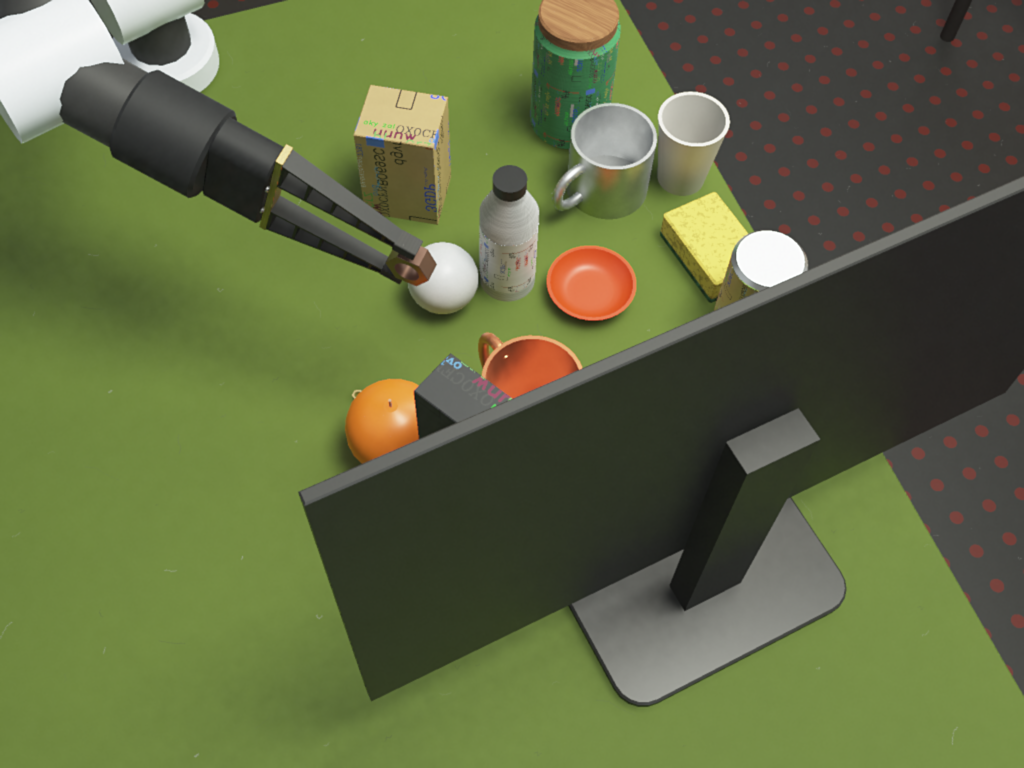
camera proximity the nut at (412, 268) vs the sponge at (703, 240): the nut
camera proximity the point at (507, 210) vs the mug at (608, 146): the point at (507, 210)
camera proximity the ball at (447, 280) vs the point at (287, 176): the point at (287, 176)
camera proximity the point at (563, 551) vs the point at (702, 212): the point at (563, 551)
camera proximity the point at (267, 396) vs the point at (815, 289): the point at (815, 289)
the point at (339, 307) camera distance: 113 centimeters
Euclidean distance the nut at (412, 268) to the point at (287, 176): 12 centimeters
